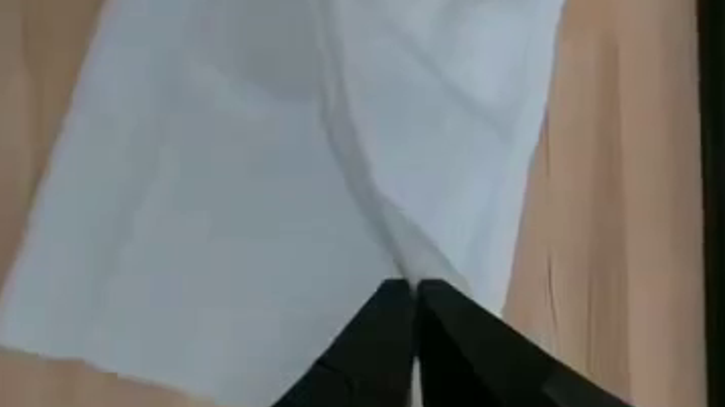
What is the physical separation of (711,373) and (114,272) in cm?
30.1

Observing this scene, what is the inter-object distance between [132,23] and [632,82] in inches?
9.28

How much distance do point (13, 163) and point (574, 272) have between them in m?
0.243

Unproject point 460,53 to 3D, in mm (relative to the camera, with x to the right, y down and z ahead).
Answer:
(42, -64, 281)

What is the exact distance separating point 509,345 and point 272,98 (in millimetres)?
192

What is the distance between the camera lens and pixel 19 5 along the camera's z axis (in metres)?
0.220

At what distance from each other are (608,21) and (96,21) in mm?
234

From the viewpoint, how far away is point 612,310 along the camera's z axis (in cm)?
32.3

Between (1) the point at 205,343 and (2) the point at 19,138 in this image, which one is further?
(1) the point at 205,343

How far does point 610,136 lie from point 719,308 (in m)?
0.111

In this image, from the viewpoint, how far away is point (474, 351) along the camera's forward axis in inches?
3.06

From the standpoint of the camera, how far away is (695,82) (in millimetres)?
342

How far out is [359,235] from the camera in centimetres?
27.0

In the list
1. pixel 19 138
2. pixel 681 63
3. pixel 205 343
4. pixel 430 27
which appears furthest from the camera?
pixel 681 63

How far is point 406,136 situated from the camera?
0.275 m

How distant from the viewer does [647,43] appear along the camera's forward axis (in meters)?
0.328

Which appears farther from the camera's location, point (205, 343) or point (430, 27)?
point (430, 27)

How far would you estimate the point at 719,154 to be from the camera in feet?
1.108

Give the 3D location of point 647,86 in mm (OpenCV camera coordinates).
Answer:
(143, -59, 329)

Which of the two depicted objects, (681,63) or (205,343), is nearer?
(205,343)

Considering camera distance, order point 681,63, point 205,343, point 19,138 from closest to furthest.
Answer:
point 19,138
point 205,343
point 681,63

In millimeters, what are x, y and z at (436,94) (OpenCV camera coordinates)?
(31, -47, 278)

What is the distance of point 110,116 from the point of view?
0.233 meters
